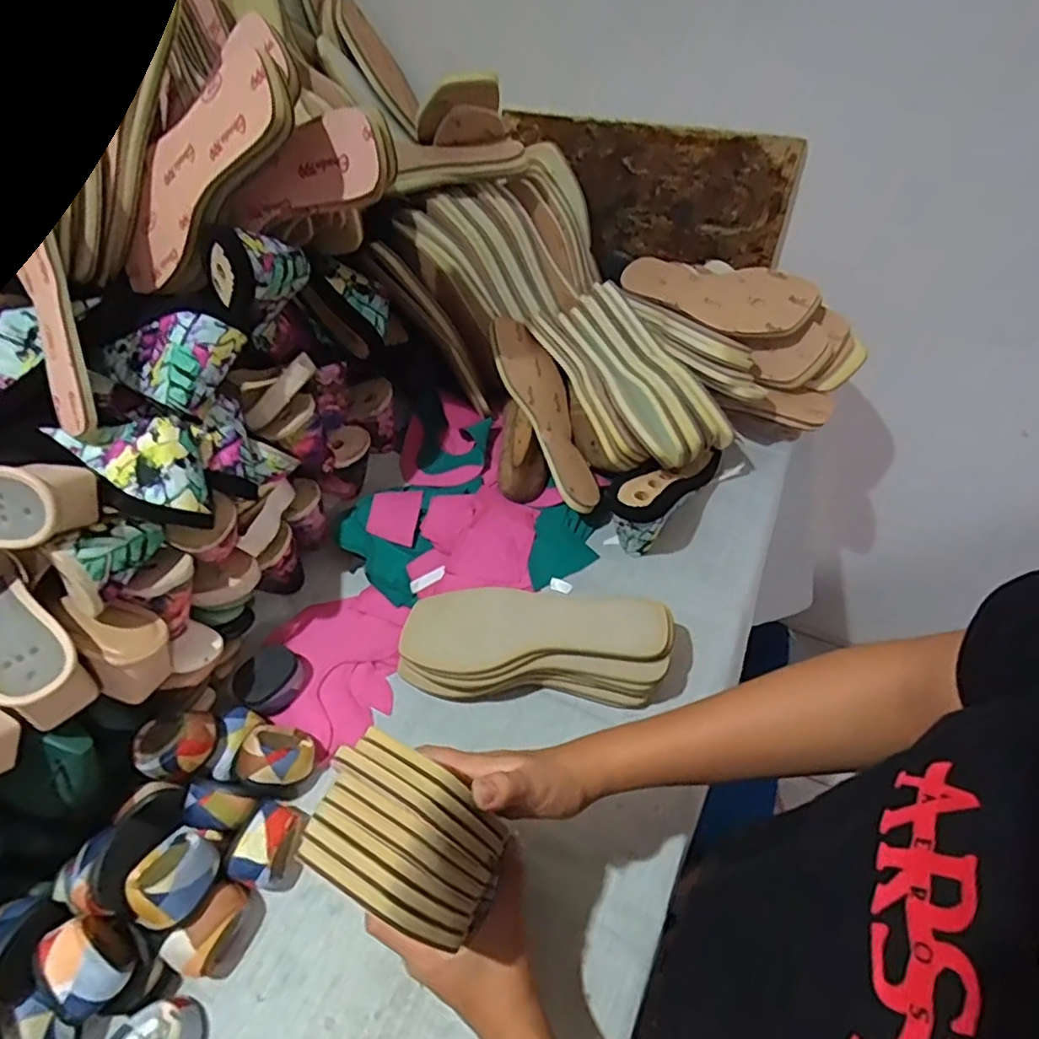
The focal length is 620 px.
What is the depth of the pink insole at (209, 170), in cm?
48.7
